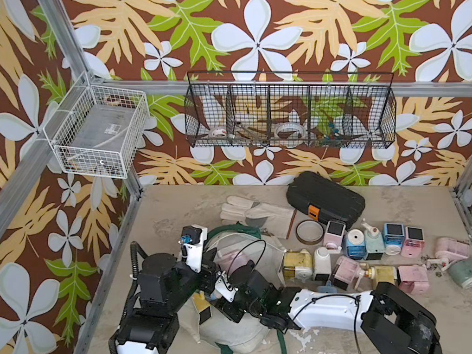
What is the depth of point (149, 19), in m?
0.83
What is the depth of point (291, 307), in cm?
66.6
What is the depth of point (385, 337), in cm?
51.7
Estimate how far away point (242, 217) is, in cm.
114.3
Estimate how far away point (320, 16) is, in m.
0.82
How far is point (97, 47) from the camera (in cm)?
87.9
